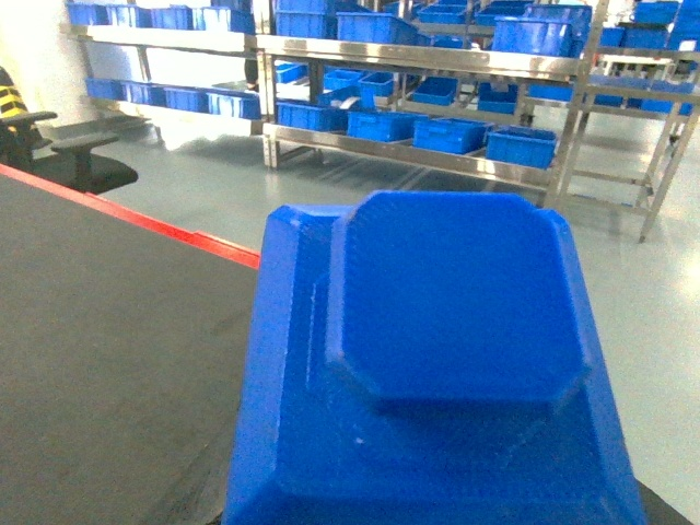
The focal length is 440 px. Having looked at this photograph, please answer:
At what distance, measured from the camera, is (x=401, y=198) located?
64mm

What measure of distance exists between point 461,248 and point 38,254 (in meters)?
0.664

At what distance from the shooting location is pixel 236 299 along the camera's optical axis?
495 millimetres

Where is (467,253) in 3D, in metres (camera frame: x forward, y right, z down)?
(0.062, 0.015, -0.003)

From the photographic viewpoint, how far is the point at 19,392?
362 millimetres

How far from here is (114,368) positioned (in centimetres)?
39.2

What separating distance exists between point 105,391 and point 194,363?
7.2 centimetres

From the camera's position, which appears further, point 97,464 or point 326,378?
point 97,464

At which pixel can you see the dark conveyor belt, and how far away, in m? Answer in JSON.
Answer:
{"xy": [100, 362], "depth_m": 0.397}

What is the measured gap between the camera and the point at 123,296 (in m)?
0.490

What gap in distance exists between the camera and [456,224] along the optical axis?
63 mm

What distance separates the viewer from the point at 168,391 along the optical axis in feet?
1.220

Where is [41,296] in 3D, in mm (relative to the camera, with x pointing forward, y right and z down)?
(484, -353, 26)

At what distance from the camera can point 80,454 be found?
314 millimetres

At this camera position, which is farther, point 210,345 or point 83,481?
point 210,345

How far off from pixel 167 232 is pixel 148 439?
1.265 feet

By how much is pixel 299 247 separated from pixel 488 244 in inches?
1.09
